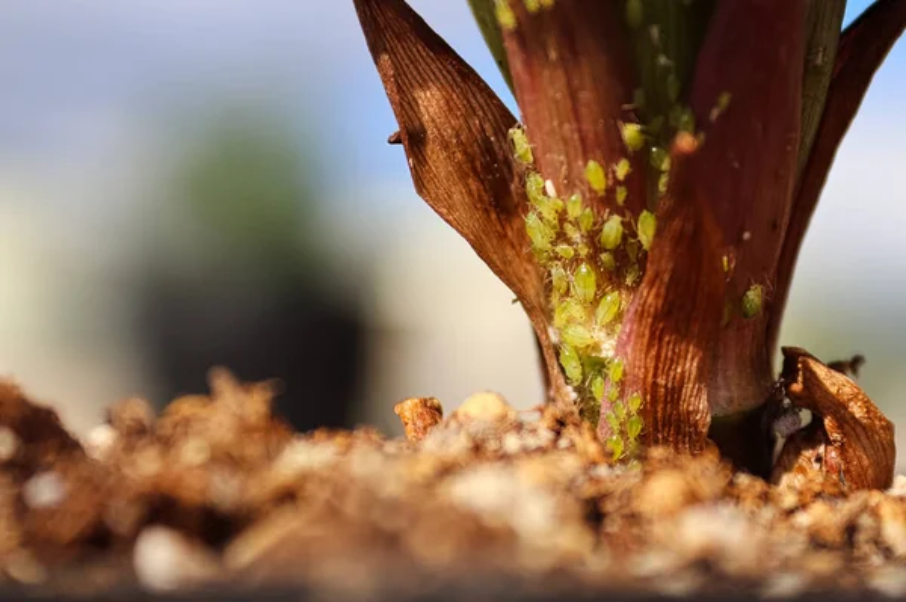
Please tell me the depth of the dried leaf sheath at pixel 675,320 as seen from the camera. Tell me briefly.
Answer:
Roughly 98 millimeters from the viewpoint.
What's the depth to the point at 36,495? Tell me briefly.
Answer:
82 millimeters.
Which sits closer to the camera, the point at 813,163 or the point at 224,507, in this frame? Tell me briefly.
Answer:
The point at 224,507.
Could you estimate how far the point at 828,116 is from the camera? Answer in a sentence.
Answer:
I'd estimate 112 millimeters.
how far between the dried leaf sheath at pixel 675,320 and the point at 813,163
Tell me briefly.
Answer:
Looks like 21 millimeters.
